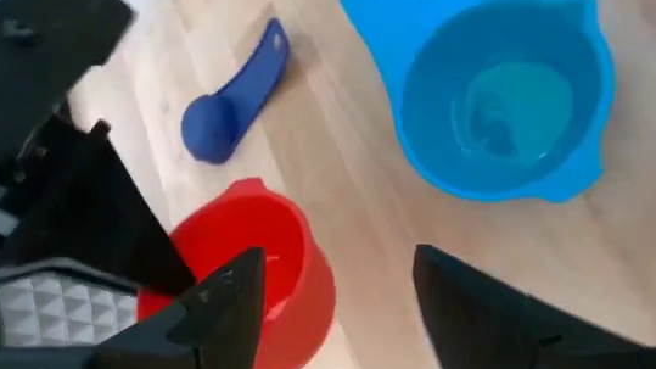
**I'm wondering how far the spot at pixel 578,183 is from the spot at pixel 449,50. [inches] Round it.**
3 inches

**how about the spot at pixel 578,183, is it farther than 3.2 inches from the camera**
yep

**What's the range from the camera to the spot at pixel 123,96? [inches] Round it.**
16 inches

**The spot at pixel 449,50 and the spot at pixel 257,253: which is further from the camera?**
the spot at pixel 449,50

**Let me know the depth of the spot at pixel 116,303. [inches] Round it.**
12 inches

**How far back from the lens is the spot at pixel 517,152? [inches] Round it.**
7 inches

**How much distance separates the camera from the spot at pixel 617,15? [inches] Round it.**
6 inches

